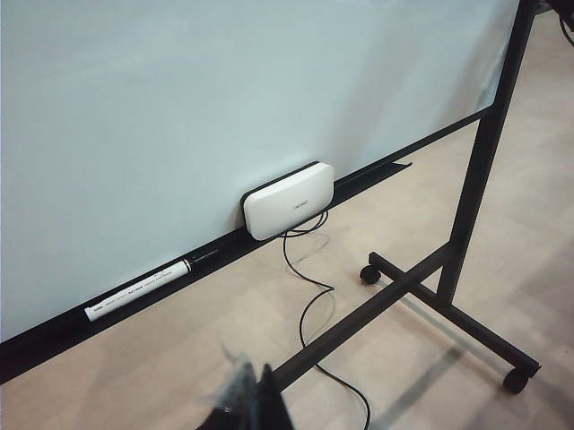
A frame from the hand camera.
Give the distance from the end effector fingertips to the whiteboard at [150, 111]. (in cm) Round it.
The fingertips are 31 centimeters from the whiteboard.

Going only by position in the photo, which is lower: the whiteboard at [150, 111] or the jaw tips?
The jaw tips are lower in the photo.

